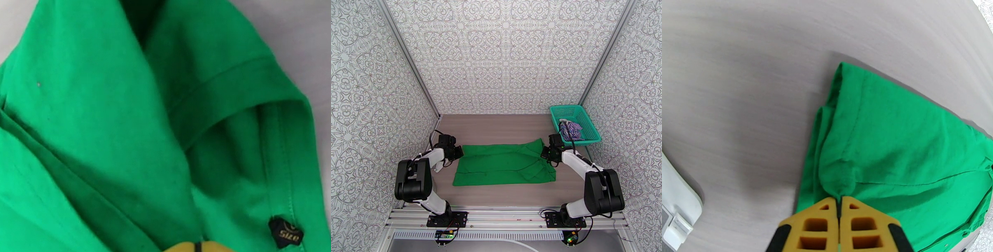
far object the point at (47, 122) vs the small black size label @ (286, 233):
the point at (47, 122)
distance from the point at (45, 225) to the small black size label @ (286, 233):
0.15 m
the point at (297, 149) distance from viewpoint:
0.12 m
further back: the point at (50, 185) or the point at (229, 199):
the point at (50, 185)
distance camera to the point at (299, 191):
0.12 m
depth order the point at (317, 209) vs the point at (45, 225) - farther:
the point at (45, 225)
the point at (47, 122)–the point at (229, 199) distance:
0.10 m
